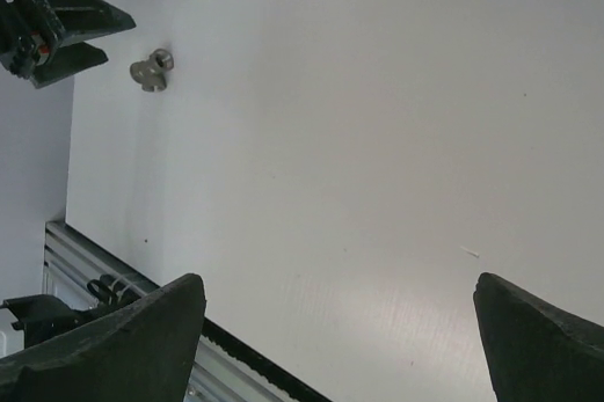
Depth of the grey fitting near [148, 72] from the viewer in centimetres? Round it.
About 52 cm.
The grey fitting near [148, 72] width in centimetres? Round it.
About 5 cm.
